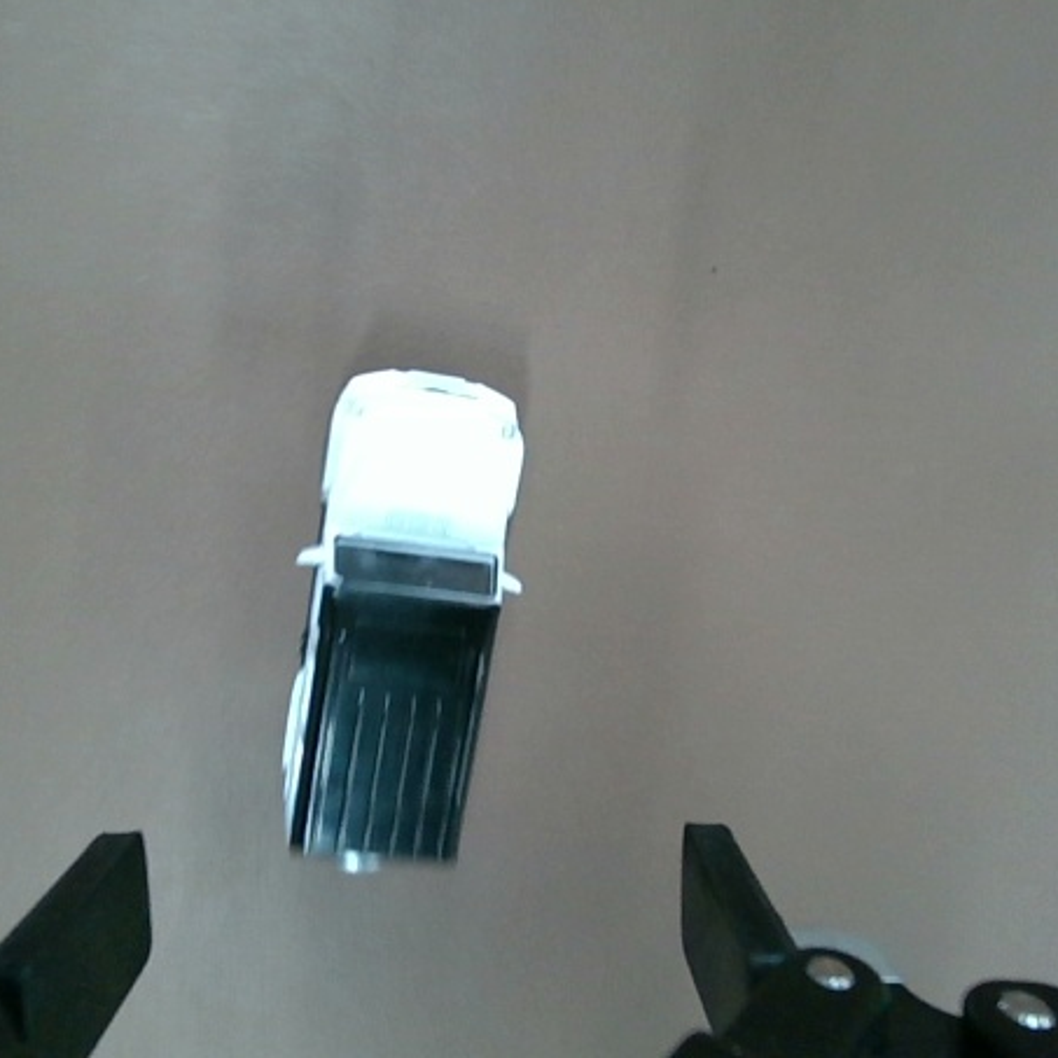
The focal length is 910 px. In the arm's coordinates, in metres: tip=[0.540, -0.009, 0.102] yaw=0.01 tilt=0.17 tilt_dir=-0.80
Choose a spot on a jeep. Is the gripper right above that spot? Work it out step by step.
Jeep: at (400, 652)
Spot straight below the gripper: (405, 704)
Offset right in the image ≈ -0.001 m
Offset up in the image ≈ 0.013 m
Image right, in the arm's axes = (cos(yaw), sin(yaw)) = (cos(0.01), sin(0.01)) = (1.000, 0.010)
Image up, in the arm's axes = (-sin(yaw), cos(yaw)) = (-0.010, 1.000)
Move = offset right × image right + offset up × image up = -0.001 × (1.000, 0.010) + 0.013 × (-0.010, 1.000) = (-0.001, 0.013) m
Goal = tip + move = (0.540, -0.009) + (-0.001, 0.013) = (0.539, 0.004) m
Length of the move = √((-0.001)² + 0.013²) = 0.013 m
Lined up (within 0.02 m)? 0.013 < 0.02, so yes
